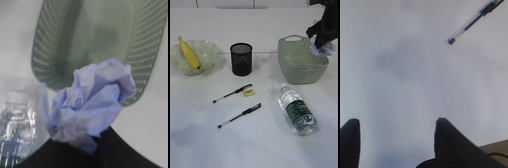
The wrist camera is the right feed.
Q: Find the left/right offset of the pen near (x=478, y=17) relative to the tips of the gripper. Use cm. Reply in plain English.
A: In the left-right direction, the pen near (x=478, y=17) is displaced from the claw by 14.4 centimetres to the right.
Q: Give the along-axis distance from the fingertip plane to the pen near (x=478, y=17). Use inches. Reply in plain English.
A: The forward distance from the fingertips along the tool axis to the pen near (x=478, y=17) is 11.6 inches.
